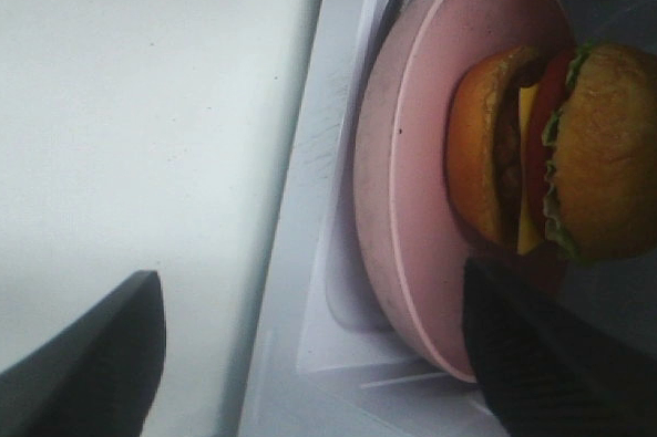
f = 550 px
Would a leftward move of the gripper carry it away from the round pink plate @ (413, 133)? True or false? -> true
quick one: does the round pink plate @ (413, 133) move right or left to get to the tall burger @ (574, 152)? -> right
